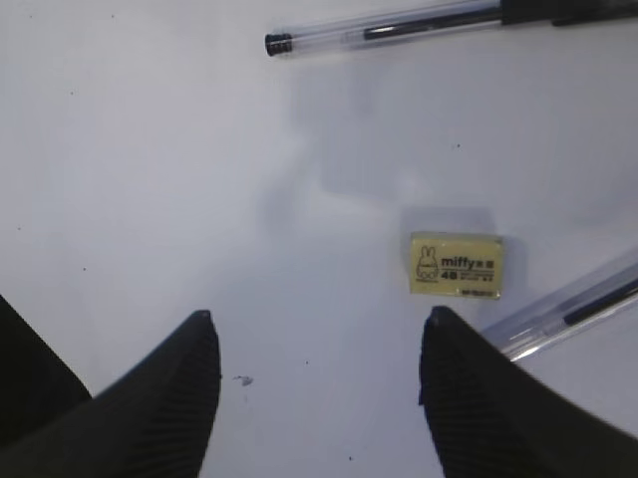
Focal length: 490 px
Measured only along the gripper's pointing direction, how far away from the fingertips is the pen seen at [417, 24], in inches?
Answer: 3.4 inches.
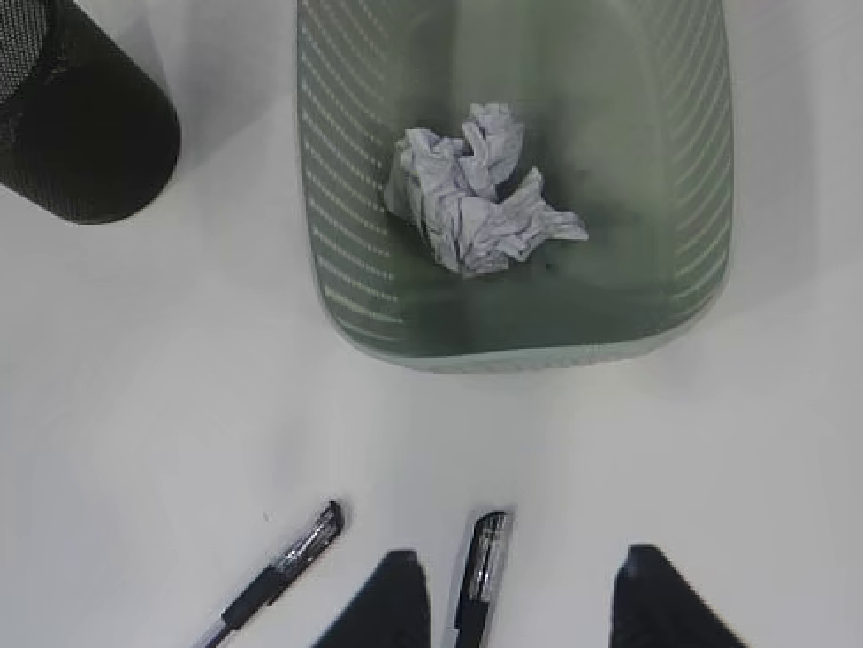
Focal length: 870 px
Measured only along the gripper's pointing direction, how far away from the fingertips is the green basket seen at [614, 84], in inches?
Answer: 12.6 inches.
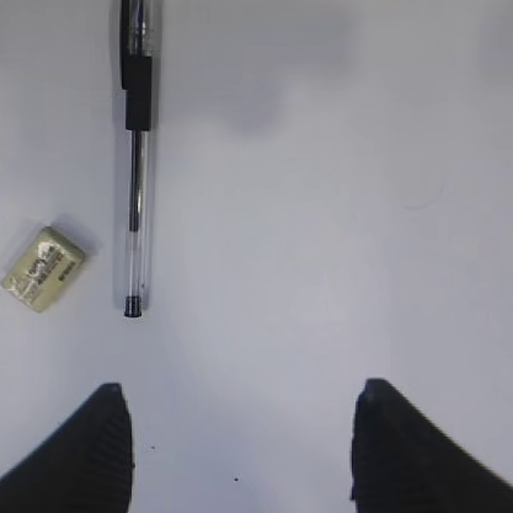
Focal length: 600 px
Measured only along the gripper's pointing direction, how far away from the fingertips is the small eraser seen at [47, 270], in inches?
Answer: 5.6 inches.
